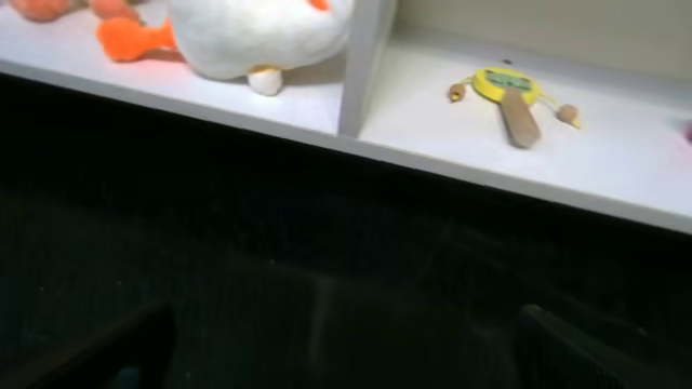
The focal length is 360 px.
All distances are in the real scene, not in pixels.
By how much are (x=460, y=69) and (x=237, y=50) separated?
186mm

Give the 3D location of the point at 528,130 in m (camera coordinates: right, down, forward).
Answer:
(0.120, -0.044, 0.229)

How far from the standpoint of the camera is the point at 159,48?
0.246 meters

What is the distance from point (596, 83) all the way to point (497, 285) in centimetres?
20.9

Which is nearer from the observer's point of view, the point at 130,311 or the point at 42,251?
the point at 130,311

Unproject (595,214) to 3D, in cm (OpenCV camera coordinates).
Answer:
(16.0, 1.1, 22.4)

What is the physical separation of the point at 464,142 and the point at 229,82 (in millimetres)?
164

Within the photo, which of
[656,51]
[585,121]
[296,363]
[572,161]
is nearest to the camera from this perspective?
[296,363]

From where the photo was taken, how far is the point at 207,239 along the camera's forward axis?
0.265m

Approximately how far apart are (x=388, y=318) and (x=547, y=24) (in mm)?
300

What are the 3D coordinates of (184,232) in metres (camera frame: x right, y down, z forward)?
(-0.121, 0.026, 0.267)

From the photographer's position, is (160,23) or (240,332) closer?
(240,332)

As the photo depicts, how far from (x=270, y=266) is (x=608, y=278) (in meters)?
0.263

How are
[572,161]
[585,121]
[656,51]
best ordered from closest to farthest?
[572,161] → [585,121] → [656,51]

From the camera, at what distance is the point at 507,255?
0.930 feet

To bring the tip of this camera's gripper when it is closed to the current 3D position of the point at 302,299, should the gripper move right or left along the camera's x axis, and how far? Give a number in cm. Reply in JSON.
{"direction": "left", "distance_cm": 2.9}

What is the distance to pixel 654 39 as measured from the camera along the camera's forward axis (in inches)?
12.52

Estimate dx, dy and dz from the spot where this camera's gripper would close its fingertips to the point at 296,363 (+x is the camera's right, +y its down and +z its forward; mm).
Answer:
(-29, 70, 114)

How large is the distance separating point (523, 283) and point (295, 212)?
7.30 inches

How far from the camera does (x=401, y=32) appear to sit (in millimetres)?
332

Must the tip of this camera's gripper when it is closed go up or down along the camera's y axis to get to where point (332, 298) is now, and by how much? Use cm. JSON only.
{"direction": "down", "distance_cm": 3.9}

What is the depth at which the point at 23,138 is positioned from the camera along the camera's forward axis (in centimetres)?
31.5

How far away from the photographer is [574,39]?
32.8 centimetres

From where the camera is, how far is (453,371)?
22.0 cm

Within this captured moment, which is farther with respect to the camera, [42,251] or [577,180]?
[42,251]

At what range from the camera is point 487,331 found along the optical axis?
24.0 centimetres

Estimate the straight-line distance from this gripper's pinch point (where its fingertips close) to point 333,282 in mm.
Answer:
156
